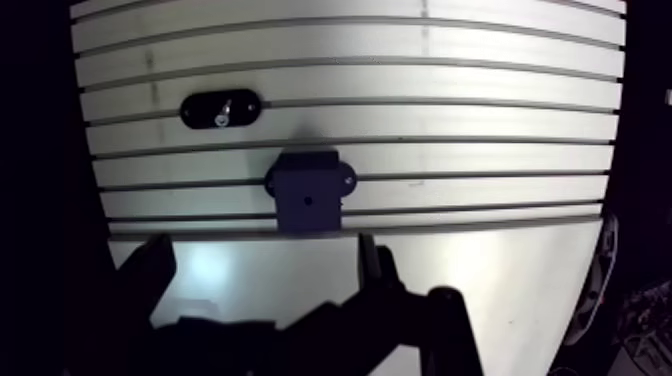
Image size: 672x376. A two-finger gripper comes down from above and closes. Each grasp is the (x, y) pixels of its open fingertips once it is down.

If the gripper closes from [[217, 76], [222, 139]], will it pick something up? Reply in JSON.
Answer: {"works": true}

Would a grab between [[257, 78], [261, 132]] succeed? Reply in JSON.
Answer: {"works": false, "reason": "off_balance"}

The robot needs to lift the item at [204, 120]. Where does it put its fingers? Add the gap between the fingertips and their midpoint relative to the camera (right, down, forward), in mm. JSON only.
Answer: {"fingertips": [[218, 81], [223, 135]], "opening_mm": 69, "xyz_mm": [-137, -111, 451]}

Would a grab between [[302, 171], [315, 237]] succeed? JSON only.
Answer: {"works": false, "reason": "finger_hits_object"}

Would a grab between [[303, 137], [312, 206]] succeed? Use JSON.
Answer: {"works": false, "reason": "finger_hits_object"}

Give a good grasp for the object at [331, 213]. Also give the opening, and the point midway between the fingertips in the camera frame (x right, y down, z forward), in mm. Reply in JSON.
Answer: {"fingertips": [[271, 191], [346, 189]], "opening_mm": 90, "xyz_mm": [-27, -9, 458]}

